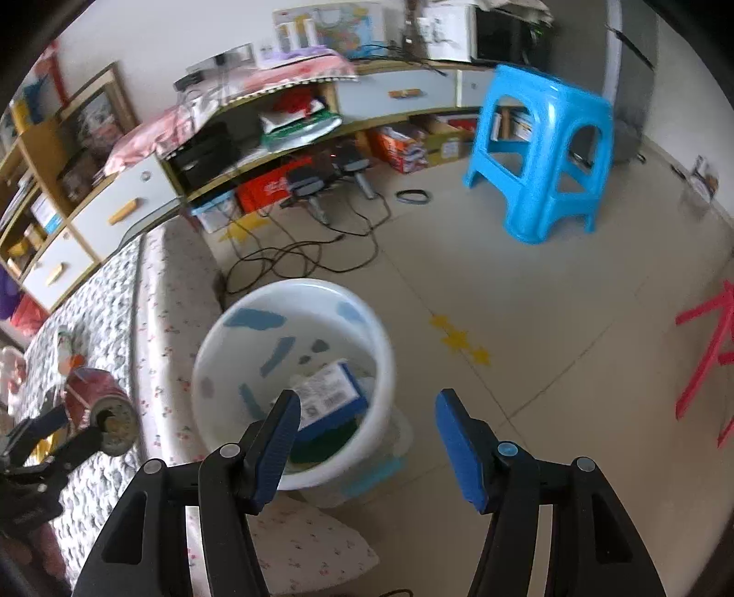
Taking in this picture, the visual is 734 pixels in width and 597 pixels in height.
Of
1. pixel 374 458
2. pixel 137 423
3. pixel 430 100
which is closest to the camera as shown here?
pixel 137 423

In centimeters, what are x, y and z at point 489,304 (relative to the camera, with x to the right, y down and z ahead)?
(27.0, -4.1, 59.4)

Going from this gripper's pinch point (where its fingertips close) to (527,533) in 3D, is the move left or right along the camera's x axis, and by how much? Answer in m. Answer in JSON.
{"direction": "right", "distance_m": 0.035}

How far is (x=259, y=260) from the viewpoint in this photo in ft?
2.45

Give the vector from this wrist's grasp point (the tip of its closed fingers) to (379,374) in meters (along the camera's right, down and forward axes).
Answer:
(0.007, 0.002, 0.081)

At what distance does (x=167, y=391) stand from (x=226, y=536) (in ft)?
0.75

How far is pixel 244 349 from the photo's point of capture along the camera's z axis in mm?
286

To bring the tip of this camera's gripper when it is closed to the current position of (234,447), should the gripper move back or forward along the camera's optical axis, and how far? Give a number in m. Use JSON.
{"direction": "back", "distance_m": 0.055}

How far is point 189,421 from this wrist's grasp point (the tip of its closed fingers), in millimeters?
181

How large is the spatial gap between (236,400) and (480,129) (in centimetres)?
91.2

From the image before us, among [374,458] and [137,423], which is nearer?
[137,423]

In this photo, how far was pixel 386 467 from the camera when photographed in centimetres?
33.1

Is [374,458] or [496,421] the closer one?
[374,458]

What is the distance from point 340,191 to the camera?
2.872 ft

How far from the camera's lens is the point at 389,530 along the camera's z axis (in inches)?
15.26

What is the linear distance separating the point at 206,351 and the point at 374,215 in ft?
2.19

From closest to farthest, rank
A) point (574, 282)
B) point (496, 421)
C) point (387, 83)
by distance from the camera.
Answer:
point (496, 421), point (574, 282), point (387, 83)

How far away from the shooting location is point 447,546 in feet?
1.18

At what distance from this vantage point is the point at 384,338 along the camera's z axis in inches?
8.70

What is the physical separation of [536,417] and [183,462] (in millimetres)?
553

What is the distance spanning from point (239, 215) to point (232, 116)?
36.3 cm

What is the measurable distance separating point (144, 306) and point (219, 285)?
0.41 metres

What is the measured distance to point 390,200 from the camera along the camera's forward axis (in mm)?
826

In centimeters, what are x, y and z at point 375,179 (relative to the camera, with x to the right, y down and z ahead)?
(2.2, -50.0, 89.9)

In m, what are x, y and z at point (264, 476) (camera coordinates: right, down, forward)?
(-0.030, 0.044, 0.069)

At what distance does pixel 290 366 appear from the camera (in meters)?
0.37

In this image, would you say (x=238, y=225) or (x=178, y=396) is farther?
(x=238, y=225)
